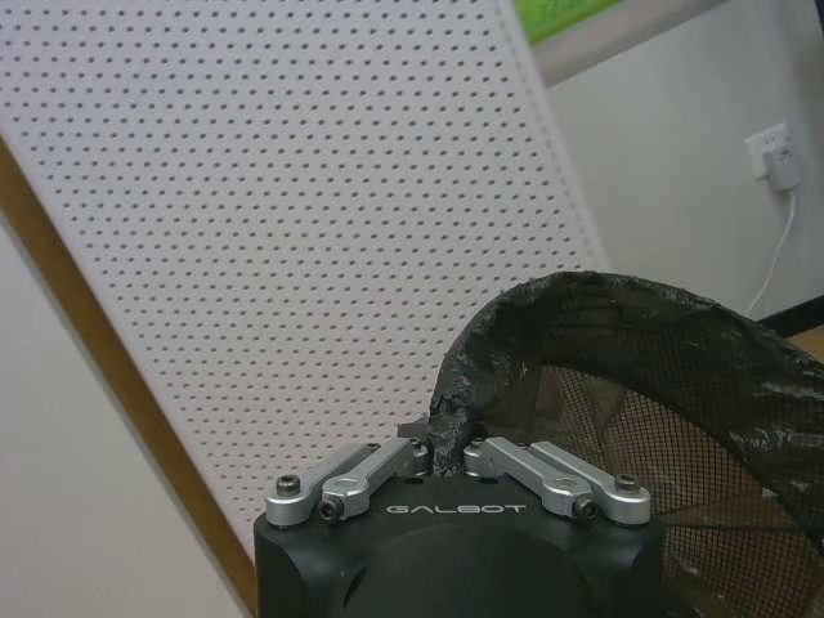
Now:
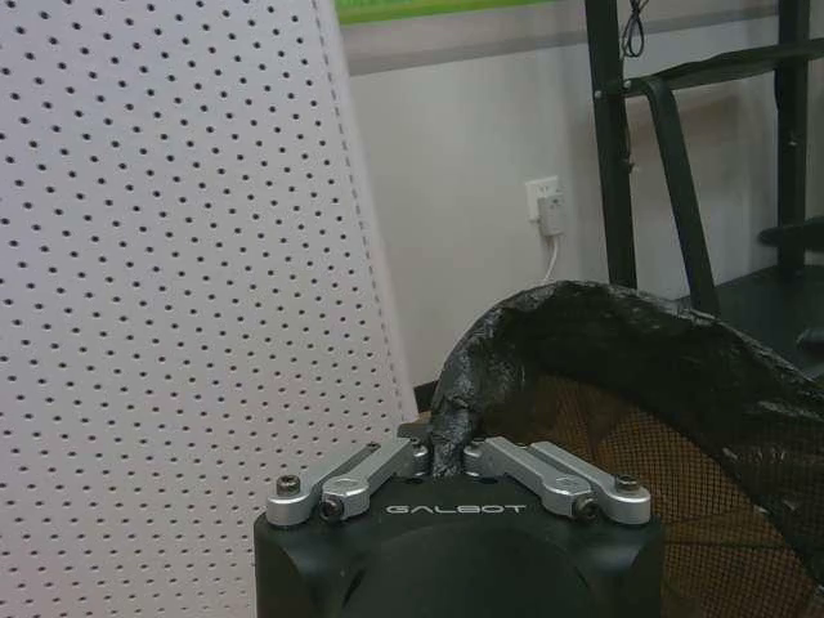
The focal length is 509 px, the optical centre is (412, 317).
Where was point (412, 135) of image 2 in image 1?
[612, 126]
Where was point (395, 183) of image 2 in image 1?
[601, 175]
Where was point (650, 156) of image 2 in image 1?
out of view
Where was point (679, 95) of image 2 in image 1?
out of view
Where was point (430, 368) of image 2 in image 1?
hidden
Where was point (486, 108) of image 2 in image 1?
[688, 77]
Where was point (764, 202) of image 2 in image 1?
out of view
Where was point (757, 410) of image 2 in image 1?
moved
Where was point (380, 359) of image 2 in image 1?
hidden
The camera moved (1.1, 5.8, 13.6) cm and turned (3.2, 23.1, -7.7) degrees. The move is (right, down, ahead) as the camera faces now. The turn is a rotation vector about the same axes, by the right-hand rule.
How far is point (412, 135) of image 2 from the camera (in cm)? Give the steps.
In image 1: (612, 126)
Lens distortion: small
With the camera's turn undone = (612, 126) rotated by (-3.2, -23.1, 7.7) degrees = (416, 184)
Shift in y = 184 - 135 = 49 px
Pixels from centre = 184 - 317 = -133 px
Depth = (focal length * move down - pixels from centre * move ahead) / shift = (509 * 5.8 - (-133) * 13.6) / 49 = (2952.2 - (-1808.8)) / 49 = 4761 / 49 = 97.2 cm
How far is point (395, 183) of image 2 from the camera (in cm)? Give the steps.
In image 1: (601, 175)
Lens distortion: small
With the camera's turn undone = (601, 175) rotated by (-3.2, -23.1, 7.7) degrees = (401, 225)
Shift in y = 225 - 183 = 42 px
Pixels from centre = 225 - 317 = -92 px
Depth = (focal length * move down - pixels from centre * move ahead) / shift = (509 * 5.8 - (-92) * 13.6) / 42 = (2952.2 - (-1251.2)) / 42 = 4203.4 / 42 = 100.1 cm
